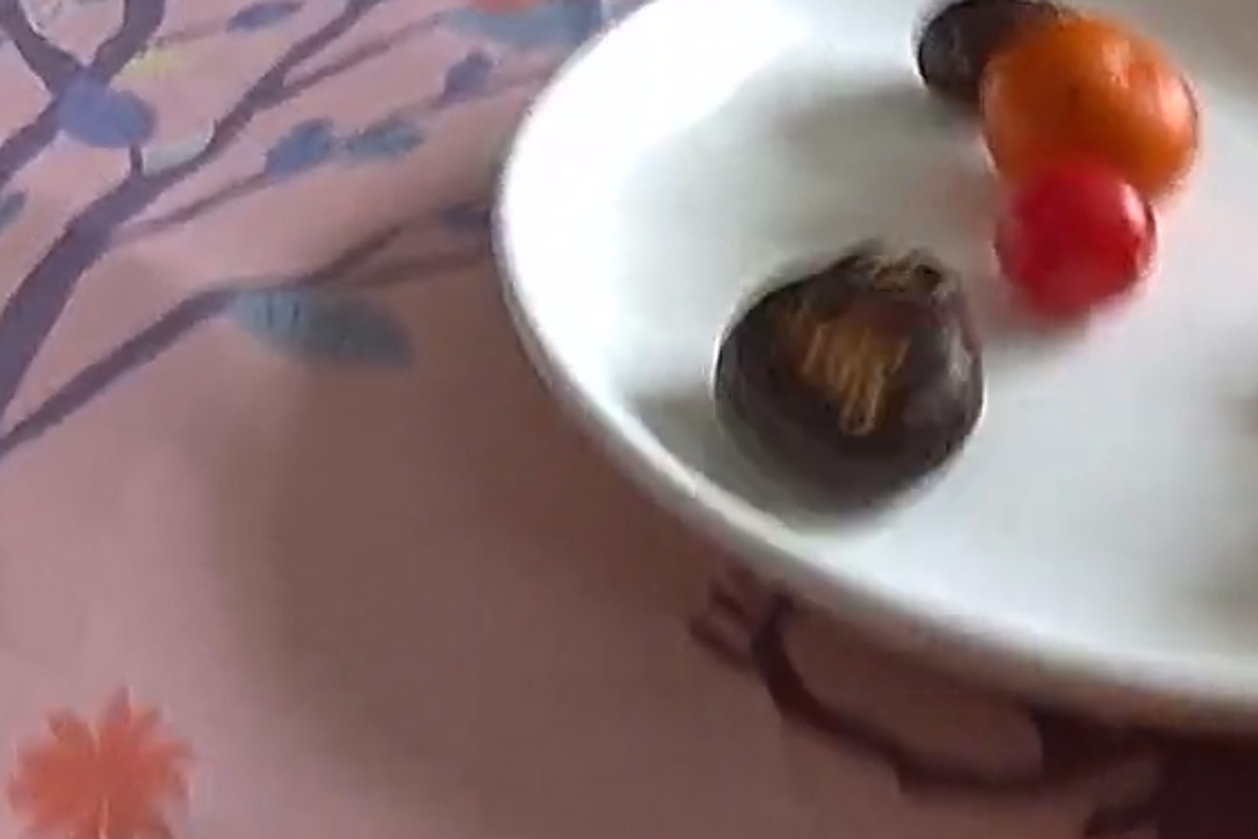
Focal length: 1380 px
<question>If this picture were projected onto a translucent screen, which side would the dark wrinkled passion fruit near (844, 373) be on for someone watching from behind it: left or right?</question>
<answer>left</answer>
<question>Which half of the picture would contain the part of the white plate near (1180, 514), right or left, after a flip that keeps the top and bottom edges where they are?</question>
<answer>left</answer>
<question>Suppose the dark wrinkled passion fruit near (844, 373) gets flicked horizontally so it leaves the picture as soon as possible. Does it go right or left?</question>
<answer>right</answer>
